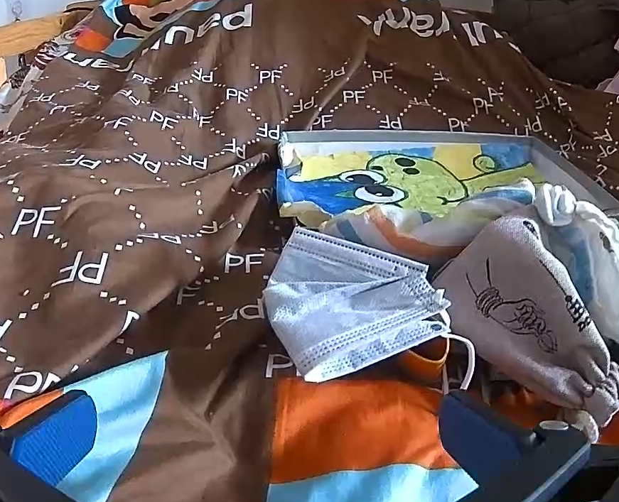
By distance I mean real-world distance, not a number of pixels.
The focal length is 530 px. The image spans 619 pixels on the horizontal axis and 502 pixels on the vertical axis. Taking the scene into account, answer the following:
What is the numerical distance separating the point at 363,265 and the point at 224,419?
118 mm

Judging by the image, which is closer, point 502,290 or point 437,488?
point 437,488

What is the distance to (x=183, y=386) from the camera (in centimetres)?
26.3

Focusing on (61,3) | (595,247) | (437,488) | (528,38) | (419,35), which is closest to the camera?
(437,488)

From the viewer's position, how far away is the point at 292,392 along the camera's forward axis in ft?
0.92

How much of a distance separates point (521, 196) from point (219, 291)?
22.0 centimetres

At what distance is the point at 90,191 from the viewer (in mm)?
387

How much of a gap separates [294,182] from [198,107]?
18.4 centimetres

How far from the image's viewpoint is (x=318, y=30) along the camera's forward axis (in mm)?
818

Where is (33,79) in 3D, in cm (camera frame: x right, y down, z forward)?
(-41.5, -26.6, 70.3)

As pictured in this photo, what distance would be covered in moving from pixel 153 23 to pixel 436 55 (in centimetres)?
60.6

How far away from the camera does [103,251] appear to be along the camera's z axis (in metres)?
0.33

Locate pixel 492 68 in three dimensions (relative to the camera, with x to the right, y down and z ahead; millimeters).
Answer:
(303, -298, 799)

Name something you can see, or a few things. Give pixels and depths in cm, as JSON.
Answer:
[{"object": "grey drawstring pouch", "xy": [536, 318], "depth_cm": 29.5}, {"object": "bed quilt", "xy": [49, 219], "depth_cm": 34.3}, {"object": "shallow grey box", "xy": [411, 176], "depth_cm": 62.4}, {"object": "grey face mask", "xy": [354, 307], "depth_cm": 26.7}]

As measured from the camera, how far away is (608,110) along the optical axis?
0.70 metres

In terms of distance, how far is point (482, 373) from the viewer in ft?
1.00

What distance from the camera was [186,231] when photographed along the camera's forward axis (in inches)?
16.67

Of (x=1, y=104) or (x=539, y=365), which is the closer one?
(x=539, y=365)
